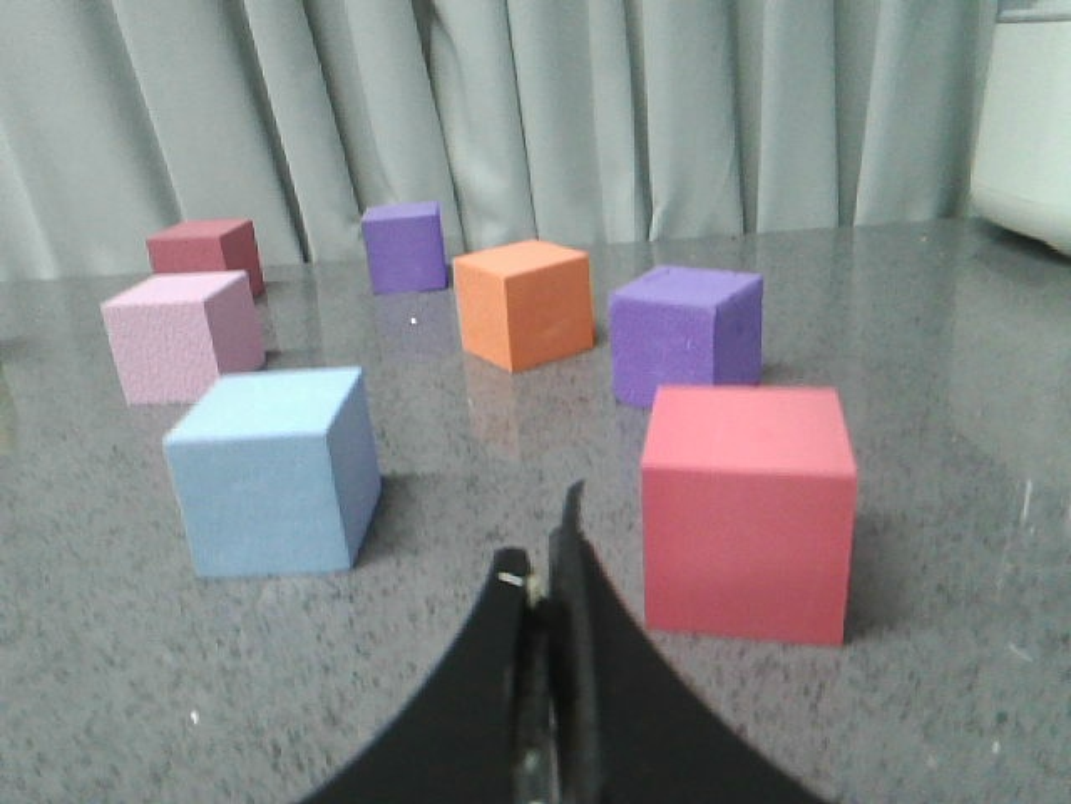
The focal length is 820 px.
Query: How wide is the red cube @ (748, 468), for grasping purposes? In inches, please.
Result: around 2.4 in
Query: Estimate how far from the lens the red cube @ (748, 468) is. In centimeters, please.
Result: around 24.0 cm
